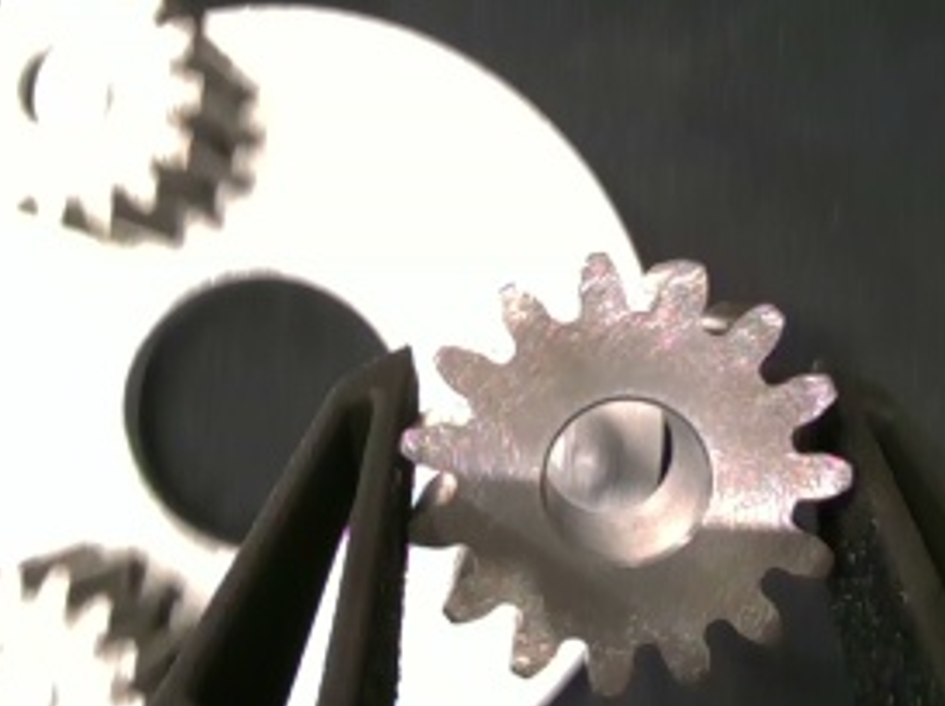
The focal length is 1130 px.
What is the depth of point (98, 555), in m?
0.192
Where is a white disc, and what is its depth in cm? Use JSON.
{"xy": [427, 202], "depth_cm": 19.3}
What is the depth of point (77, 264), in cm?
19.5
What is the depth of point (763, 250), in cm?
19.6
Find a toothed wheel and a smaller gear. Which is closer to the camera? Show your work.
Toothed wheel: at (621, 493), depth ≈ 11.3 cm
Smaller gear: at (95, 105), depth ≈ 16.9 cm
Comparison: 11.3 < 16.9
Answer: toothed wheel
